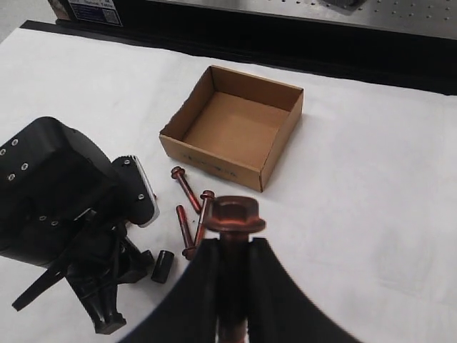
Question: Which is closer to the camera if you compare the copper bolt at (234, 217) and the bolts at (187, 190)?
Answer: the copper bolt

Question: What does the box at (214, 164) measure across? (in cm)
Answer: 15.6cm

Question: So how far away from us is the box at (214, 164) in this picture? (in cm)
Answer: 44.9cm

